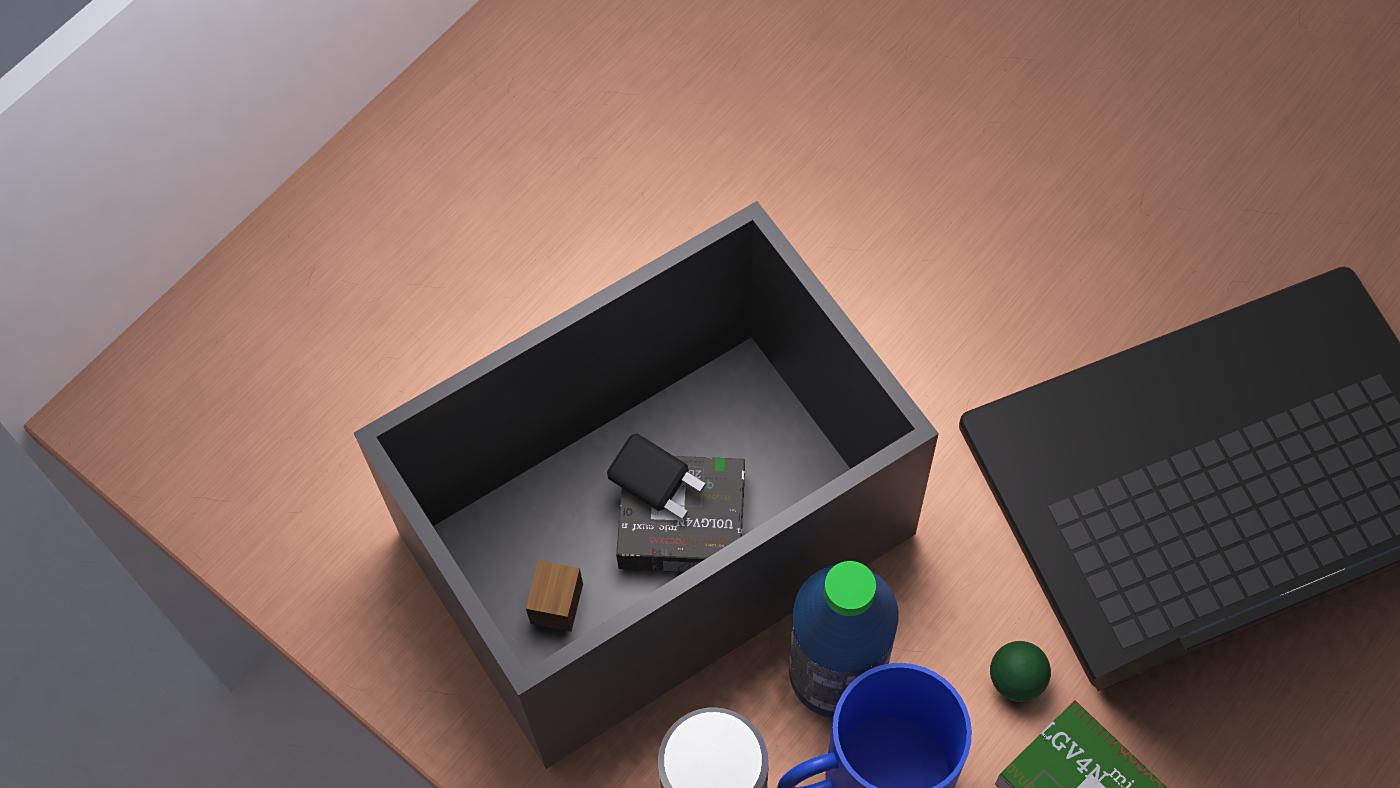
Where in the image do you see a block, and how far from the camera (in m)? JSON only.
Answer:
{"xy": [554, 595], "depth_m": 1.255}

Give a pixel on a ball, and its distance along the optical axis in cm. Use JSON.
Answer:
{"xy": [1020, 671], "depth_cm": 122.2}

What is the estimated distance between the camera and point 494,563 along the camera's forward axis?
1.300 meters

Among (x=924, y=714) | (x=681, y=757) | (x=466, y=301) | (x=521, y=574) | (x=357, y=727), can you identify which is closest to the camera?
(x=681, y=757)

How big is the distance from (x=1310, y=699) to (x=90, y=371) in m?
0.888

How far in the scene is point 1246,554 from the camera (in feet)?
4.202

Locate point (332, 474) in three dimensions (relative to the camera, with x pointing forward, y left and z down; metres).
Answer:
(1.334, 0.261, 0.057)

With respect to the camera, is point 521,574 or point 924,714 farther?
point 521,574

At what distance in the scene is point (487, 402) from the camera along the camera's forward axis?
1209 millimetres

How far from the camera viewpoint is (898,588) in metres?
1.289

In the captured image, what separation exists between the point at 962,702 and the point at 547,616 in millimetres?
289

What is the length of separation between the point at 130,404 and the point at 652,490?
0.395 metres

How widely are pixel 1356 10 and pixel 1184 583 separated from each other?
0.520 m

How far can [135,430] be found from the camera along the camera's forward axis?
135.2 cm

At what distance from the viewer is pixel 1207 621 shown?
49.68 inches

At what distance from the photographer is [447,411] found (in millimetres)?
1187

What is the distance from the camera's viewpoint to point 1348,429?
1319 mm

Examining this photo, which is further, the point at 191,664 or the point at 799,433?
the point at 191,664

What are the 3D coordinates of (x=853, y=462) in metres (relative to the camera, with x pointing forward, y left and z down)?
(1.310, -0.107, 0.048)
